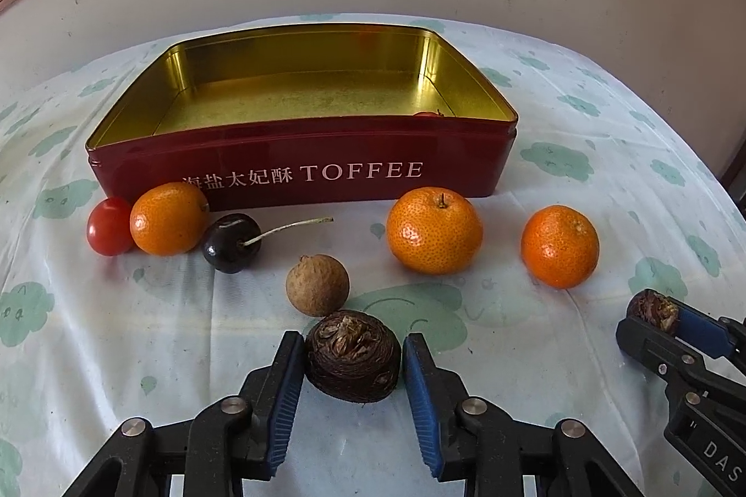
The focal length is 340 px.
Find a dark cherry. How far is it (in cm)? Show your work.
Location: (231, 243)
Endpoints: (212, 267), (251, 217)
Size in pixels = √((251 − 212)² + (267 − 217)²) = 63 px
Physical size ≈ 2.7 cm
Depth = focal length × physical size / size in pixels = 340 × 2.7 / 63 = 14.6 cm
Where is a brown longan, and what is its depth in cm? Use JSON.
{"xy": [318, 285], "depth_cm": 12.3}
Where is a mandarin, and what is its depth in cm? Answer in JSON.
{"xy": [168, 220], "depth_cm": 13.2}
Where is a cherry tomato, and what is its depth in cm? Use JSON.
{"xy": [109, 227], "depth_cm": 13.5}
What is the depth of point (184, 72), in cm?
24.8
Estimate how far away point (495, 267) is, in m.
0.16
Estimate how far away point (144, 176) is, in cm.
14.2
